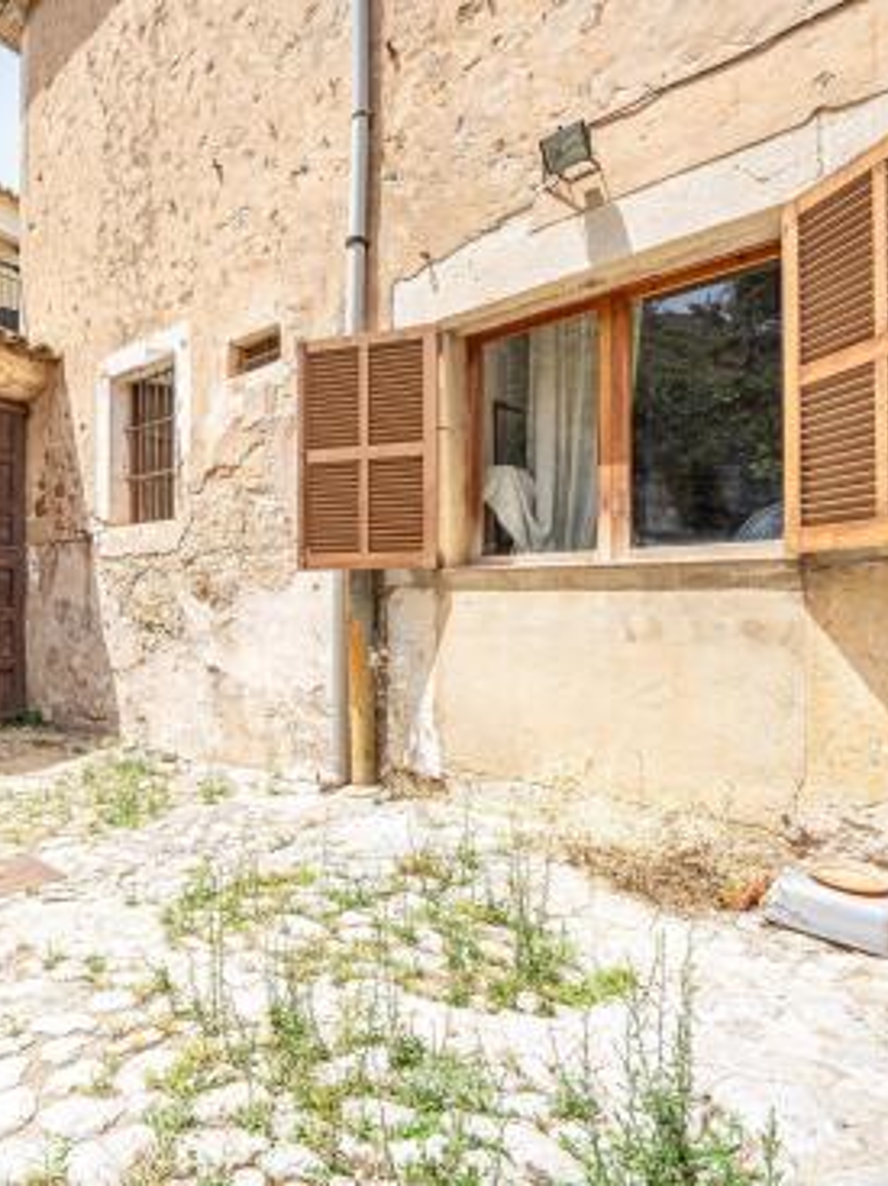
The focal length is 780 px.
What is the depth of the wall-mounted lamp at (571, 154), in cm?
348.2
